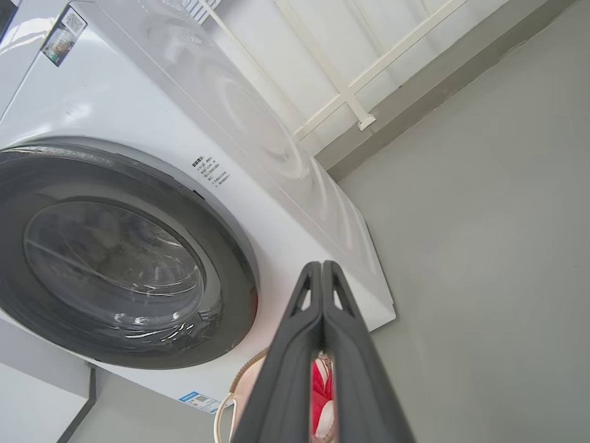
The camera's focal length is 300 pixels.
[request] camera to the spot at pixel x=457, y=309 distance pls
Round it.
[reply] 53 centimeters
[request] For this image, determine the depth of the spot at pixel x=236, y=343. Round it.
[reply] 58 centimeters
[request] Is distance camera to the spot at pixel x=78, y=164 smaller than 20 centimeters?
[reply] Nope
[request] Give me the range from the camera to the spot at pixel x=251, y=229. Round it.
[reply] 48 centimeters
[request] How far away from the viewer does the spot at pixel x=485, y=231 sit? Round it.
[reply] 59 centimeters
[request] The spot at pixel x=533, y=136 is how far from the spot at pixel x=449, y=250? Round it.
[reply] 34 centimeters
[request] What's the depth of the spot at pixel x=533, y=136 in this frame? Round it.
[reply] 66 centimeters
